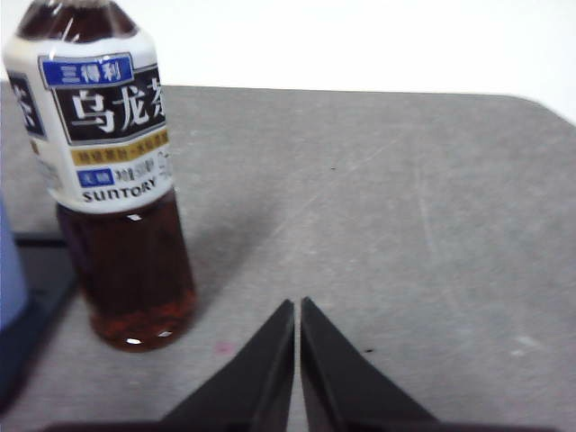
**Question:** Quick sanity check: point (x=521, y=216) more than 0.5 m out from the camera?
**Answer:** Nope

**Question:** Depth estimate for point (x=491, y=106), please. (in metres)
**Answer:** 0.656 m

**Question:** Which is farther away in this picture, the dark bottle at (x=112, y=180) or point (x=89, y=298)?
**Answer:** Point (x=89, y=298)

